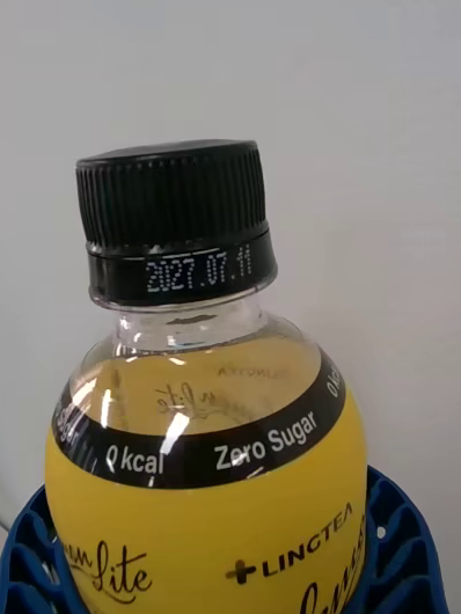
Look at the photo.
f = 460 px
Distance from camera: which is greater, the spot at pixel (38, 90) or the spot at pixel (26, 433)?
the spot at pixel (26, 433)
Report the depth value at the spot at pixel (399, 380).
19.8 cm
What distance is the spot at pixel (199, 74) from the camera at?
19.2 cm
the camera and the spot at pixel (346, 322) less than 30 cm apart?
yes
